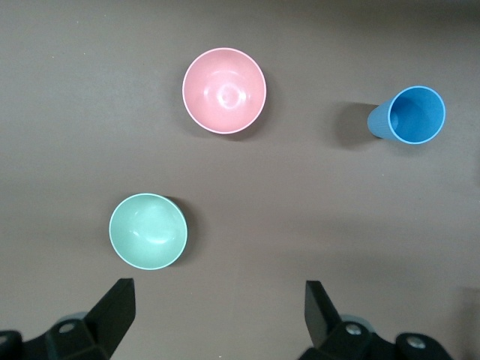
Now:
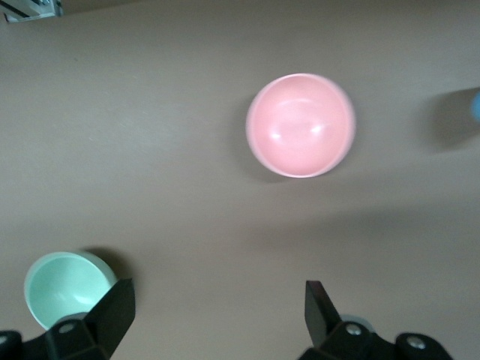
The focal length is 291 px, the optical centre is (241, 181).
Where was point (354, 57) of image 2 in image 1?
[287, 52]
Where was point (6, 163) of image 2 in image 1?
out of view
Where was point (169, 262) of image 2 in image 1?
[92, 181]
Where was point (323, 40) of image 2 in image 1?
[266, 31]
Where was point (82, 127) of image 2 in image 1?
[46, 43]
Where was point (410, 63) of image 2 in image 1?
[329, 70]
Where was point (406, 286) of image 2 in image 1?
[283, 251]
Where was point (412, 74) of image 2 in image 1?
[329, 79]
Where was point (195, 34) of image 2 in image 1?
out of view
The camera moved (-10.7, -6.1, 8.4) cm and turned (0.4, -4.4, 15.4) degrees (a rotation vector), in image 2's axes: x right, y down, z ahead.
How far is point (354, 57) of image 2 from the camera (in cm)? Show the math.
Same point in image 1: (287, 52)
Lens distortion: small
With the camera's turn undone = (287, 52) rotated by (-0.4, 4.4, -15.4) degrees = (274, 42)
Parallax in x = 274 − 354 = -80 px
Pixels from centre = 274 − 241 = 33 px
Depth = (focal length × move right − pixels from centre × move ahead) ÷ parallax = (291 × (-10.7) − 33 × 8.4) ÷ (-80) = (-3113.7 − 277.2) ÷ (-80) = -3390.9 ÷ (-80) = 42.4 cm
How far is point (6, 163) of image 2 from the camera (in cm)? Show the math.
Same point in image 1: out of view, so can't triangulate
Estimated depth ≈ 46.9 cm
